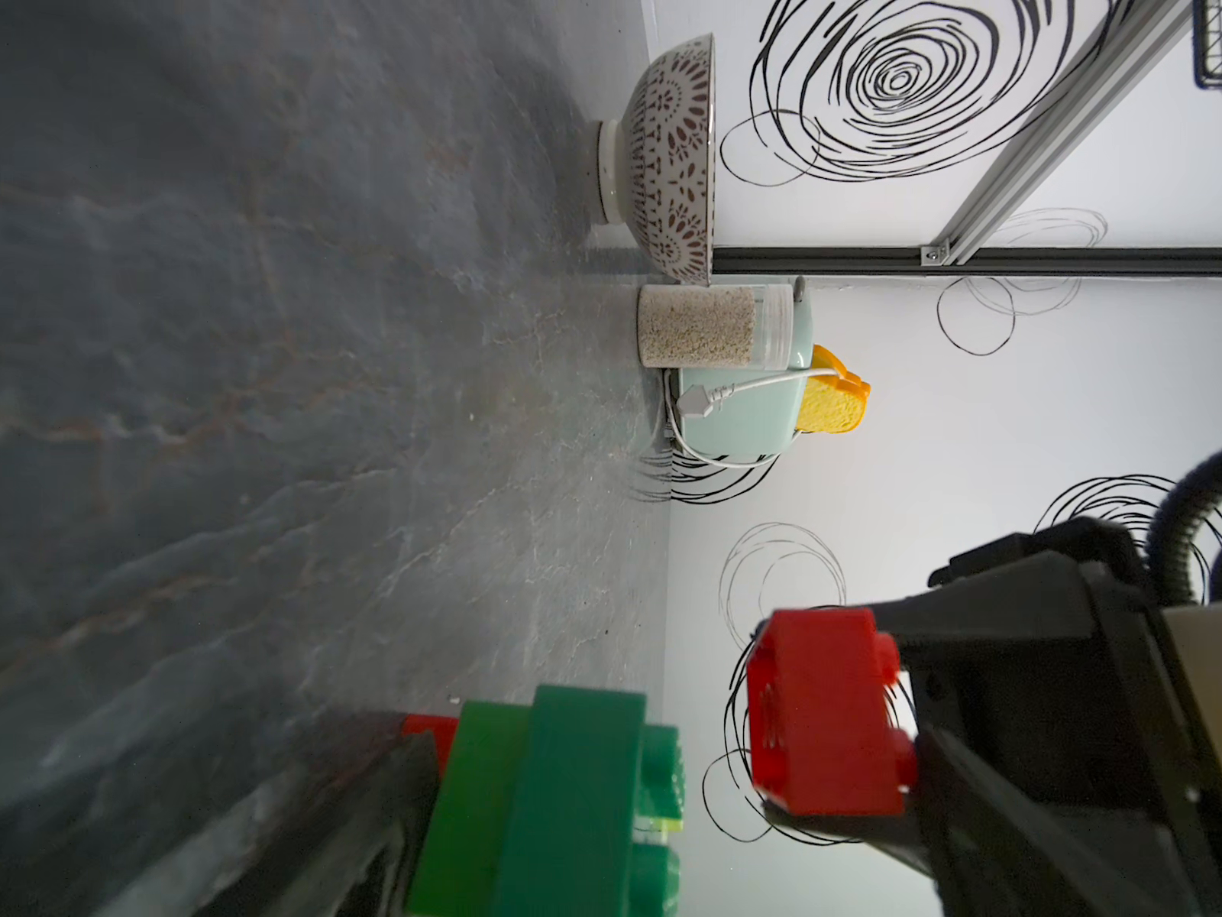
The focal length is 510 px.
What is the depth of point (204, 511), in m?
0.07
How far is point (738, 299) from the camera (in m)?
0.40
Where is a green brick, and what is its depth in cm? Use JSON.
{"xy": [453, 886], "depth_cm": 7.5}
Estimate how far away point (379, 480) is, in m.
0.10
